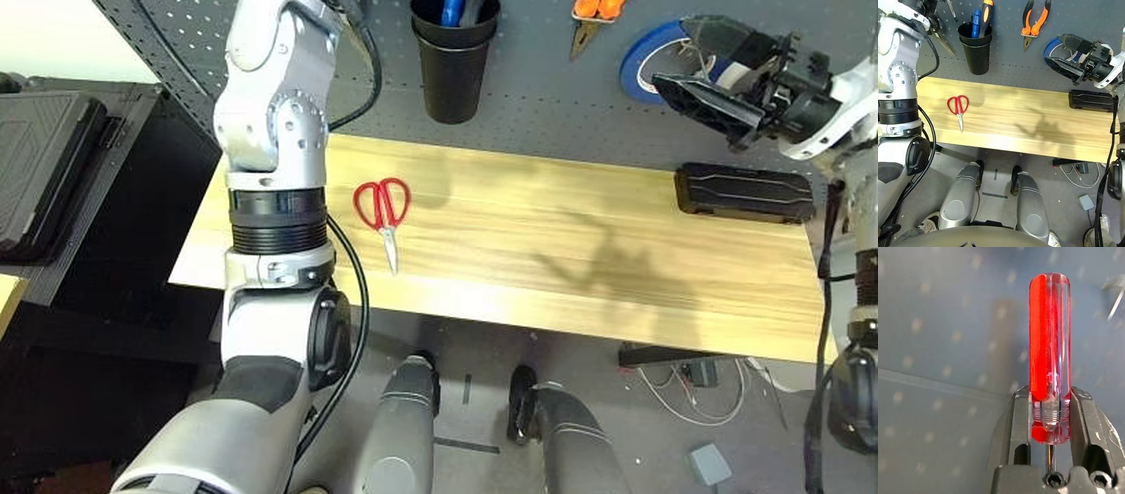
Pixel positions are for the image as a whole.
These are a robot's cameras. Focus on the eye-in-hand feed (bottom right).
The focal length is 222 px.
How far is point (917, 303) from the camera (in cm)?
13.6
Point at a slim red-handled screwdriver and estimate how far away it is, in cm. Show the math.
Position in the image: (1049, 348)
Endpoints: (1049, 273), (1049, 444)
Span in the image = 444 - 273 = 171 px
Real span: about 8.7 cm
Depth = focal length * real span / span in the image = 222 * 8.7 / 171 = 11.3 cm
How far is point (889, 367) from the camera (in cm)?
13.7
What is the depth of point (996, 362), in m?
0.16
